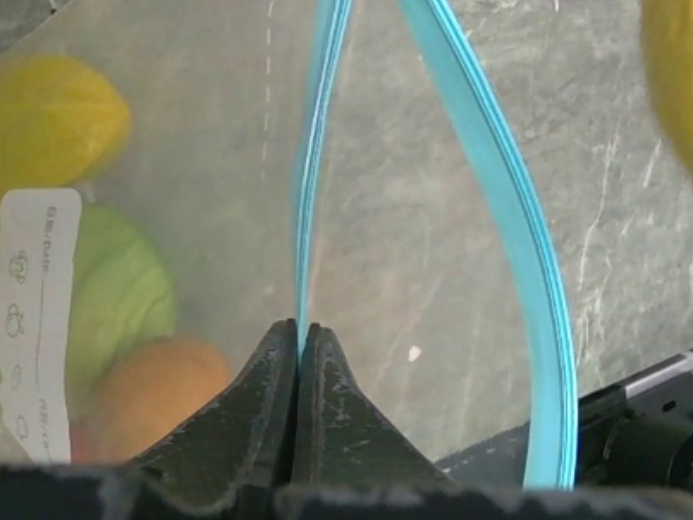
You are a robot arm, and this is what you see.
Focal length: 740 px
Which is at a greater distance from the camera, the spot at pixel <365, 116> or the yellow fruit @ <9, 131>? The spot at pixel <365, 116> is the farther one.
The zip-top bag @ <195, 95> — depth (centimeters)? 39 centimeters or so.
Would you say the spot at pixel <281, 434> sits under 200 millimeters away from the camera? Yes
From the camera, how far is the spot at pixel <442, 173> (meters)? The camera is 0.47 meters from the spot at pixel <442, 173>.
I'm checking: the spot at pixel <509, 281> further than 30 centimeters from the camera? Yes
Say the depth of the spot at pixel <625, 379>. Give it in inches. 22 inches.
